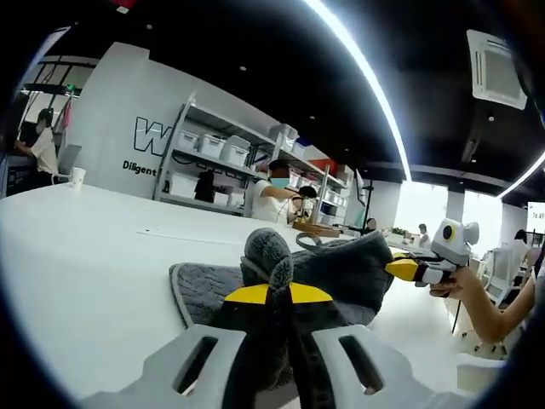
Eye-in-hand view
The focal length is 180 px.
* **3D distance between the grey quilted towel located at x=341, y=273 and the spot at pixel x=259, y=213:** 147 centimeters
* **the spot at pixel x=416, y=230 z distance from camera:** 435 centimeters
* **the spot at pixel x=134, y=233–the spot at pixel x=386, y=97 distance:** 272 centimeters
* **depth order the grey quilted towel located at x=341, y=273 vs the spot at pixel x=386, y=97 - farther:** the spot at pixel x=386, y=97
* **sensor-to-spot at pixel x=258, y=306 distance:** 8 centimeters
